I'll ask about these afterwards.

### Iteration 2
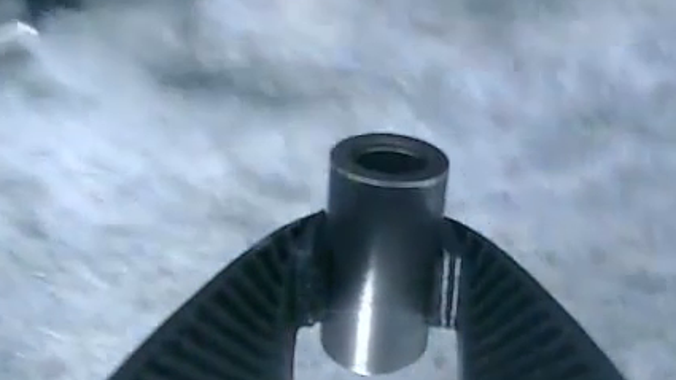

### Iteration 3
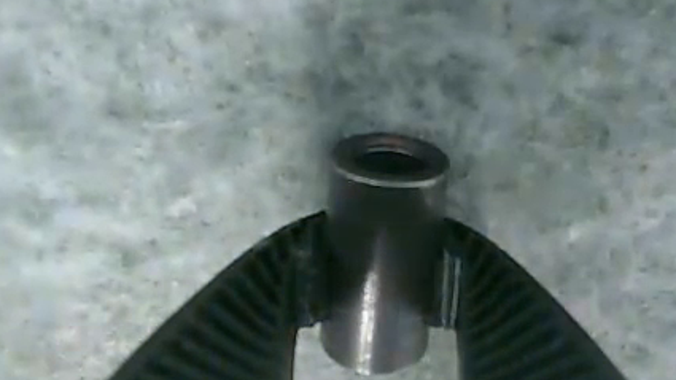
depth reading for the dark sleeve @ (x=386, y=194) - 105 mm
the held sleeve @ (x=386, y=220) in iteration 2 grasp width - 21 mm
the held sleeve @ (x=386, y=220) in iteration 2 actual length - 39 mm
